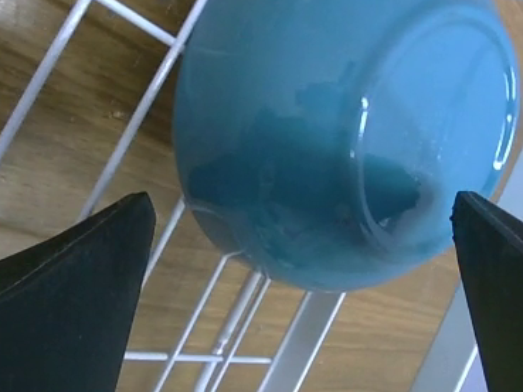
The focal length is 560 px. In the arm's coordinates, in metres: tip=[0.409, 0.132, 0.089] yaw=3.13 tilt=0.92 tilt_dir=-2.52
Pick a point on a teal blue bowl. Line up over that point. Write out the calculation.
Teal blue bowl: at (345, 99)
Where the gripper would land: (300, 205)
Error right in the image ≈ 0.000 m
Error up in the image ≈ 0.034 m
Image right, in the arm's axes = (cos(yaw), sin(yaw)) = (cos(3.13), sin(3.13)) = (-1.000, 0.012)
Image up, in the arm's axes = (-sin(yaw), cos(yaw)) = (-0.012, -1.000)
Move = error right × image right + error up × image up = 0.000 × (-1.000, 0.012) + 0.034 × (-0.012, -1.000) = (0.000, -0.034) m
New position = tip + move = (0.409, 0.132) + (0.000, -0.034) = (0.409, 0.098) m
Distance to move = √(0.000² + (-0.034)²) = 0.034 m
Lined up before the move (within 0.02 m)? 0.034 ≥ 0.02, so no
